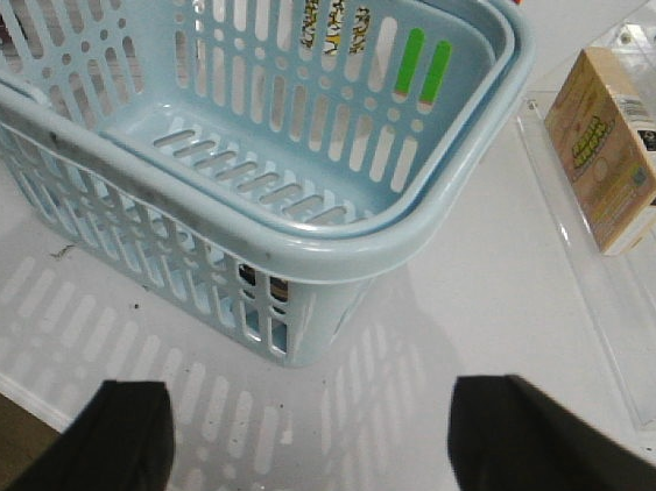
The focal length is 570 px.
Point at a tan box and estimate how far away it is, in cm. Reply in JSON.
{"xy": [618, 159], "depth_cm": 43.4}
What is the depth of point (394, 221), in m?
0.229
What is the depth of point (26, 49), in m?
0.378
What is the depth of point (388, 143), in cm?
48.2
